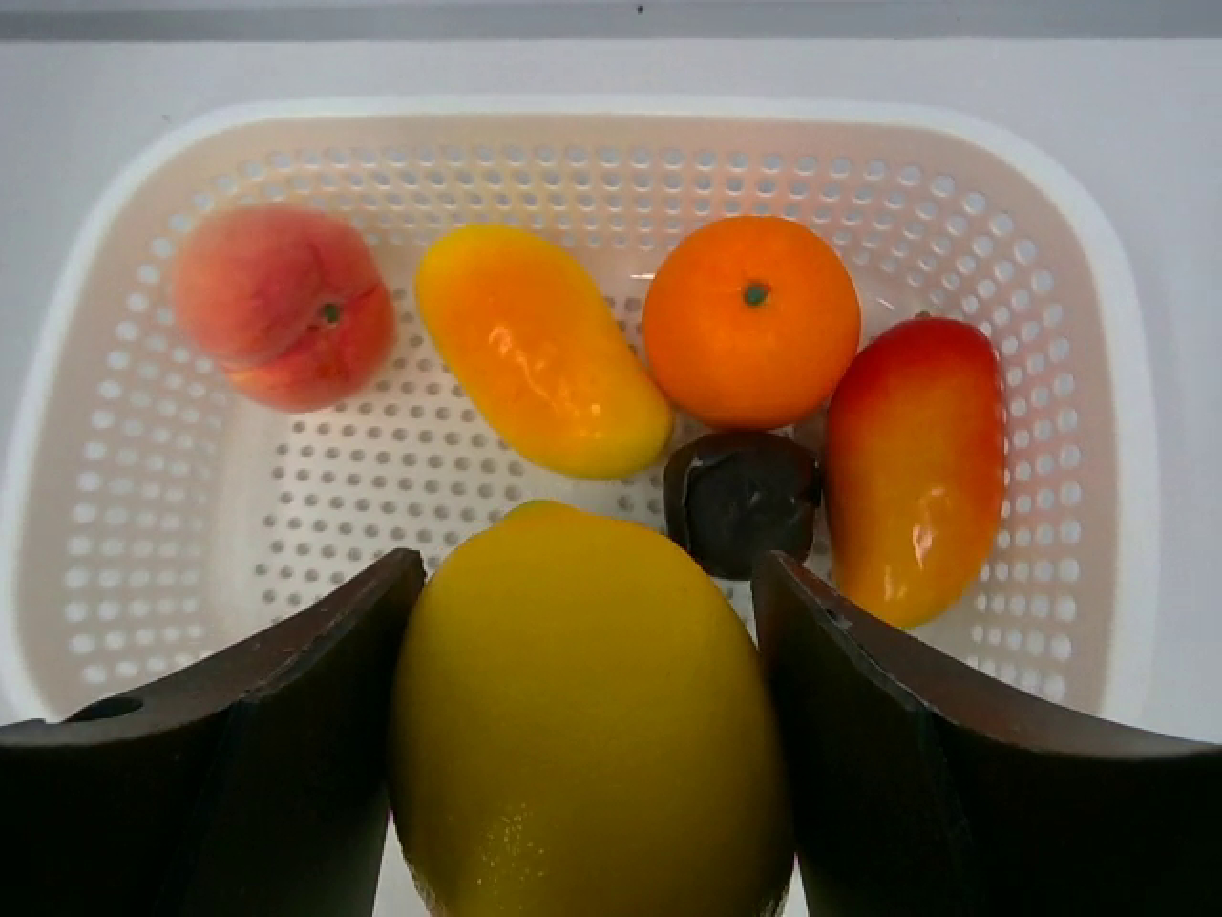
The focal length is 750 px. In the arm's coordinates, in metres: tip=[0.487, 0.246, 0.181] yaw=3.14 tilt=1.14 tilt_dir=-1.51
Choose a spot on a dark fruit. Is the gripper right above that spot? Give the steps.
Dark fruit: at (741, 501)
Where the gripper would land: (592, 566)
Error right in the image ≈ 0.035 m
Error up in the image ≈ 0.033 m
Image right, in the arm's axes = (cos(yaw), sin(yaw)) = (cos(3.14), sin(3.14)) = (-1.000, 0.002)
Image up, in the arm's axes = (-sin(yaw), cos(yaw)) = (-0.002, -1.000)
Move = error right * image right + error up * image up = 0.035 * (-1.000, 0.002) + 0.033 * (-0.002, -1.000) = (-0.035, -0.033) m
Goal = tip + move = (0.487, 0.246) + (-0.035, -0.033) = (0.452, 0.213) m
Length of the move = sqrt((-0.035)^2 + (-0.033)^2) = 0.048 m
Lined up (within 0.02 m)? 0.048 >= 0.02, so no
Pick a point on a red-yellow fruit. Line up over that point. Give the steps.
Red-yellow fruit: at (915, 469)
Where the gripper would land: (592, 566)
Error right in the image ≈ 0.092 m
Error up in the image ≈ 0.043 m
Image right, in the arm's axes = (cos(yaw), sin(yaw)) = (cos(3.14), sin(3.14)) = (-1.000, 0.002)
Image up, in the arm's axes = (-sin(yaw), cos(yaw)) = (-0.002, -1.000)
Move = error right * image right + error up * image up = 0.092 * (-1.000, 0.002) + 0.043 * (-0.002, -1.000) = (-0.092, -0.043) m
Goal = tip + move = (0.487, 0.246) + (-0.092, -0.043) = (0.395, 0.203) m
Length of the move = sqrt((-0.092)^2 + (-0.043)^2) = 0.102 m
Already lined up (within 0.02 m)? 0.102 >= 0.02, so no
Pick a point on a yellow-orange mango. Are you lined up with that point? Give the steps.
Yellow-orange mango: at (543, 348)
Where the gripper would land: (592, 566)
Error right in the image ≈ -0.033 m
Error up in the image ≈ 0.092 m
Image right, in the arm's axes = (cos(yaw), sin(yaw)) = (cos(3.14), sin(3.14)) = (-1.000, 0.002)
Image up, in the arm's axes = (-sin(yaw), cos(yaw)) = (-0.002, -1.000)
Move = error right * image right + error up * image up = -0.033 * (-1.000, 0.002) + 0.092 * (-0.002, -1.000) = (0.033, -0.092) m
Goal = tip + move = (0.487, 0.246) + (0.033, -0.092) = (0.520, 0.154) m
Length of the move = sqrt(0.033^2 + (-0.092)^2) = 0.098 m
Lined up (within 0.02 m)? 0.098 >= 0.02, so no
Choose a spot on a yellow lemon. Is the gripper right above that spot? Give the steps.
Yellow lemon: at (589, 719)
Where the gripper would land: (592, 566)
Error right in the image ≈ 0.008 m
Error up in the image ≈ -0.025 m
Image right, in the arm's axes = (cos(yaw), sin(yaw)) = (cos(3.14), sin(3.14)) = (-1.000, 0.002)
Image up, in the arm's axes = (-sin(yaw), cos(yaw)) = (-0.002, -1.000)
Move = error right * image right + error up * image up = 0.008 * (-1.000, 0.002) + (-0.025) * (-0.002, -1.000) = (-0.008, 0.025) m
Goal = tip + move = (0.487, 0.246) + (-0.008, 0.025) = (0.479, 0.271) m
Length of the move = sqrt((-0.008)^2 + 0.025^2) = 0.026 m
Lined up (within 0.02 m)? 0.026 >= 0.02, so no
